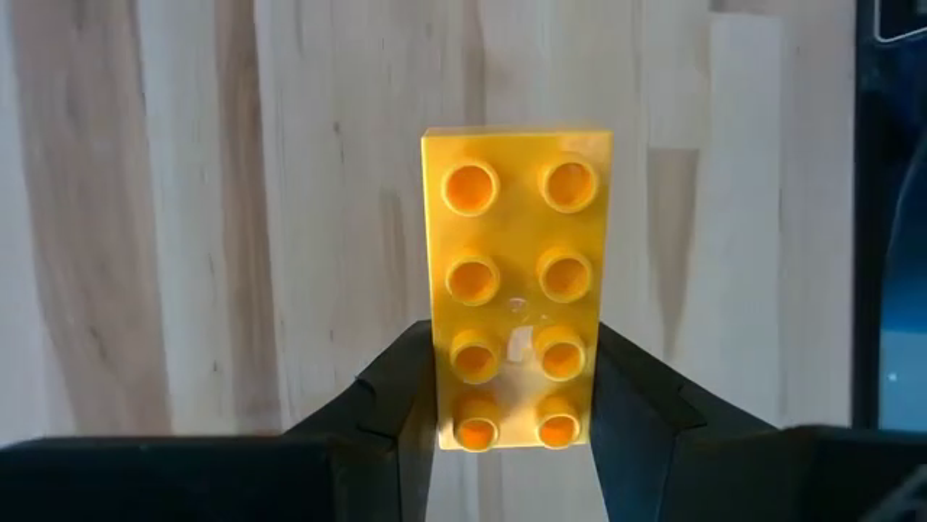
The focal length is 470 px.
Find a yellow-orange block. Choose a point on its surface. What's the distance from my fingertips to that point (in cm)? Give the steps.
Where the fingertips would meet: at (510, 347), depth ≈ 11.0 cm
Yellow-orange block: at (516, 283), depth ≈ 8.4 cm
Ahead = object depth − fingertip depth = 8.4 − 11.0 = -2.6 cm
Right of the fingertips ≈ -0.1 cm
Down from the fingertips ≈ -1.6 cm
Straight-line distance = √(ahead² + right² + down²) = √((-2.6)² + (-0.1)² + (-1.6)²) = 3.1 cm
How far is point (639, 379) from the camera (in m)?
0.077
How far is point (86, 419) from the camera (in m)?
0.190
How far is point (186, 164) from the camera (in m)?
0.192
